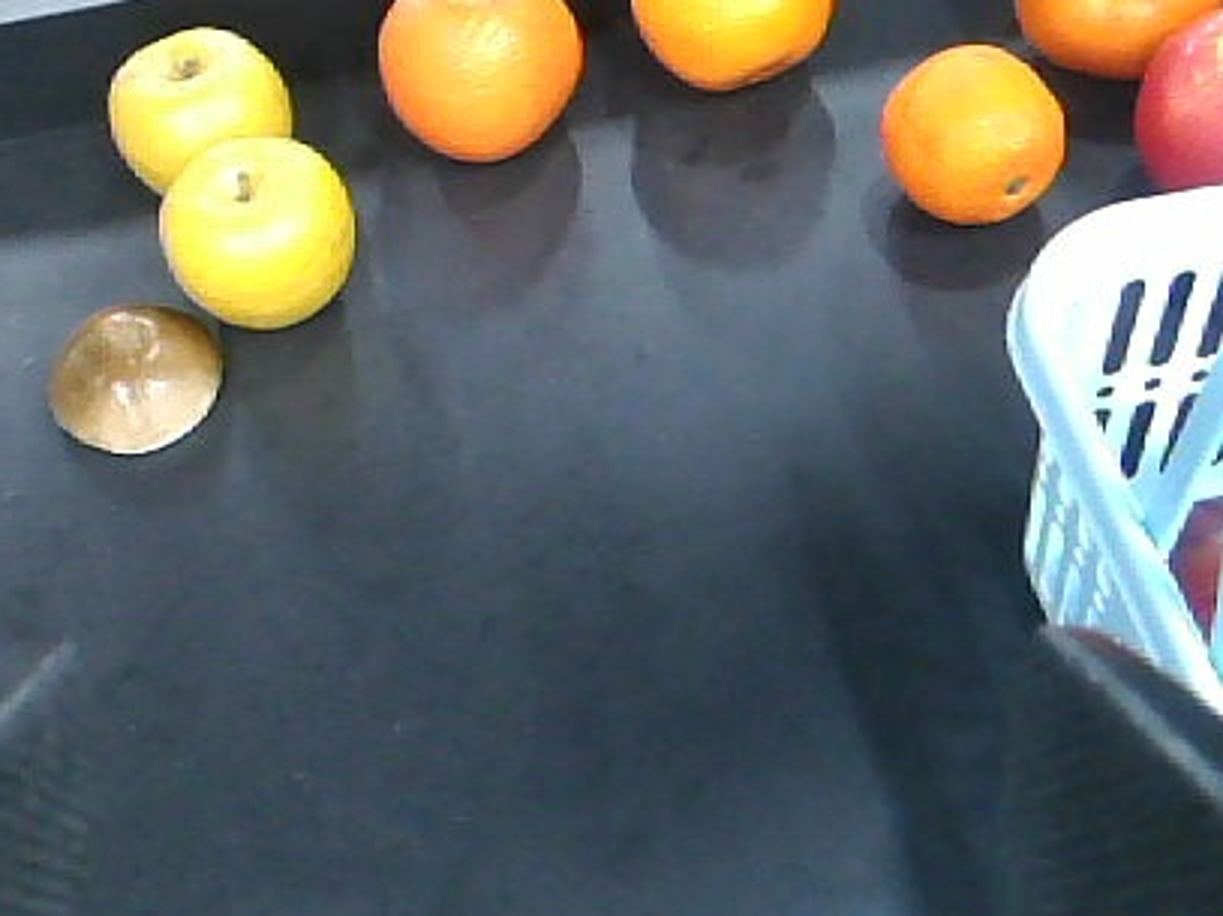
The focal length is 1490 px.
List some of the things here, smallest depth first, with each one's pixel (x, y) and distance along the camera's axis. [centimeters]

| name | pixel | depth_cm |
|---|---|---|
| yellow apple | [256, 232] | 61.6 |
| orange fruit | [972, 133] | 62.2 |
| brown mushroom | [130, 379] | 62.3 |
| yellow apple | [187, 91] | 66.7 |

